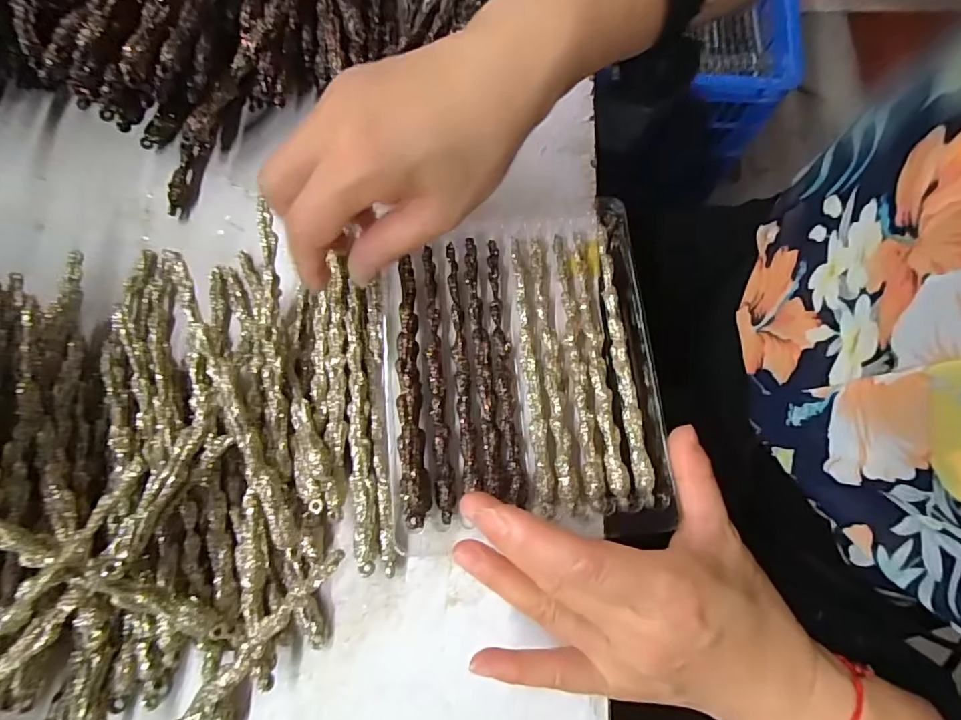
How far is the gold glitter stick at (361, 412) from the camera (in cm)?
26.6
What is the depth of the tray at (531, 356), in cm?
27.6
